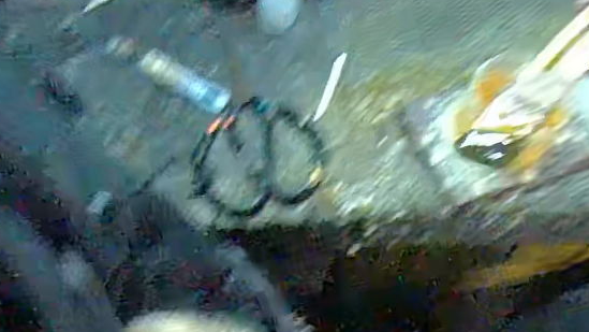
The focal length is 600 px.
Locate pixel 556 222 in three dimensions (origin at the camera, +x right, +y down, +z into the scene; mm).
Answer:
(192, 42, 446)

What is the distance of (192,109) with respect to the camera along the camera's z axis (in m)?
0.492

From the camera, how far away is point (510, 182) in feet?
1.405

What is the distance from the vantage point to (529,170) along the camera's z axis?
425mm

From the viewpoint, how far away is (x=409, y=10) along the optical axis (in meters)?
0.538

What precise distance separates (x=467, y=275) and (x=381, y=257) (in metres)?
0.066

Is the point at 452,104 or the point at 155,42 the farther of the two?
the point at 155,42

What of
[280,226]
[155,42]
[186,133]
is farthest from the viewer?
[155,42]

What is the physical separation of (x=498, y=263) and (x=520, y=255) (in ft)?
0.060

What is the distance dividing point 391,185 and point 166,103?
7.76 inches

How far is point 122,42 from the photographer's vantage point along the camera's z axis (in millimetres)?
535

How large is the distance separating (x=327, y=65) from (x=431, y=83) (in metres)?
0.091

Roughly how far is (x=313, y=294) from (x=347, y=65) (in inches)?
7.88

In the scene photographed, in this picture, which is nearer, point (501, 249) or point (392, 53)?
point (501, 249)

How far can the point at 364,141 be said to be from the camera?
1.510 feet

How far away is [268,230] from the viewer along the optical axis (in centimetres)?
42.9

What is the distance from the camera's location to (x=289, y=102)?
49.1cm

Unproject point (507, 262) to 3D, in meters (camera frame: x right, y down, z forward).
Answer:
(0.158, 0.072, 0.449)

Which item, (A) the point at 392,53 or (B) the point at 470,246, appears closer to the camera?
(B) the point at 470,246

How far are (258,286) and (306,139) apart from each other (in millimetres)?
122

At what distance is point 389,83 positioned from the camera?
48.9 centimetres

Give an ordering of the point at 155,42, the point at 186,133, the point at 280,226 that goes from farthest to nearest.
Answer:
the point at 155,42 → the point at 186,133 → the point at 280,226

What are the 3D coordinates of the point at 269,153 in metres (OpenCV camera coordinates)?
(-0.019, -0.010, 0.463)
